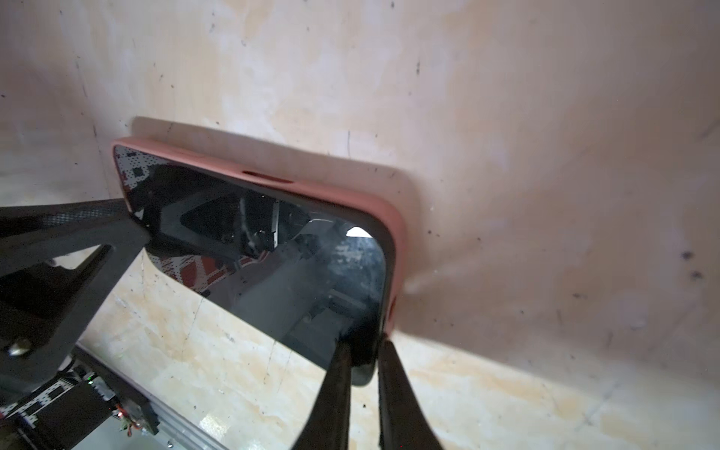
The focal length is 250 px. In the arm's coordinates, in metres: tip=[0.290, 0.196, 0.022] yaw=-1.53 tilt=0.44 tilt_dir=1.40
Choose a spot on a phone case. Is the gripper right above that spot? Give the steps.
Phone case: at (351, 197)
Where the gripper would land: (362, 363)
Error right in the image ≈ -0.007 m
Error up in the image ≈ 0.057 m
Image right, in the arm's axes = (cos(yaw), sin(yaw)) = (cos(-1.53), sin(-1.53)) = (0.041, -0.999)
Image up, in the arm's axes = (-sin(yaw), cos(yaw)) = (0.999, 0.041)
Move = error right × image right + error up × image up = -0.007 × (0.041, -0.999) + 0.057 × (0.999, 0.041) = (0.057, 0.009) m
Target = tip + move = (0.290, 0.196) + (0.057, 0.009) = (0.347, 0.205) m
Length of the move = √(0.057² + 0.009²) = 0.058 m
Lined up (within 0.02 m)? 0.058 ≥ 0.02, so no
